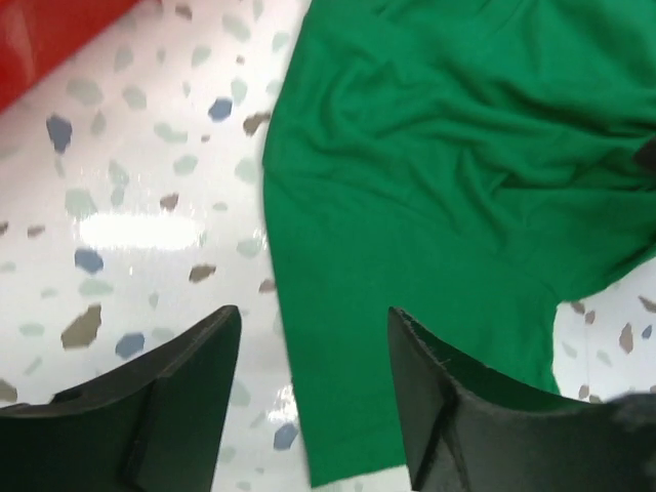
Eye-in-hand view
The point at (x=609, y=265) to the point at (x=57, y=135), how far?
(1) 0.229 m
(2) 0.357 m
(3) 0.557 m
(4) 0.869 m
(2)
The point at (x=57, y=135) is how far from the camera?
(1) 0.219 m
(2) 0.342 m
(1)
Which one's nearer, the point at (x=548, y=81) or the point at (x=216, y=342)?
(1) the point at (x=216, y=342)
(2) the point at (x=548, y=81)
(1)
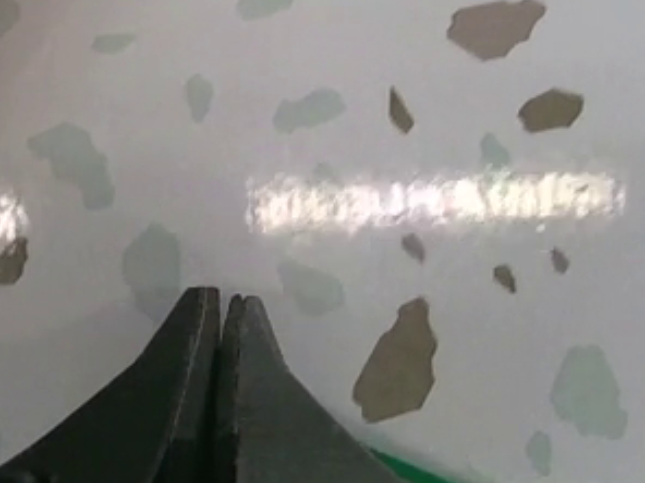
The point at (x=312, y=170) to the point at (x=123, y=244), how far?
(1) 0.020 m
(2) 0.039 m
(2)
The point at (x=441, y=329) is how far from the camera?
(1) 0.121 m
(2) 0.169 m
(2)
